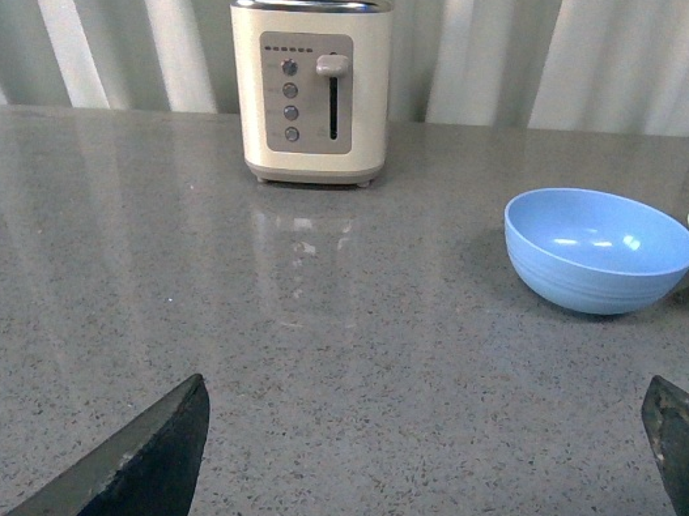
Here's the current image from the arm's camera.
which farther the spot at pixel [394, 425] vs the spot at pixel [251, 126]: spot at pixel [251, 126]
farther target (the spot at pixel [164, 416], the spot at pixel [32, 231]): spot at pixel [32, 231]
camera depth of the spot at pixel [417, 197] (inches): 22
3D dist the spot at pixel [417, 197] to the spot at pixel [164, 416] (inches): 19
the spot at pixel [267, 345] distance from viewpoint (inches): 13
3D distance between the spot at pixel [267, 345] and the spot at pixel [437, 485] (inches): 6
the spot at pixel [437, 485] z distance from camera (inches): 10
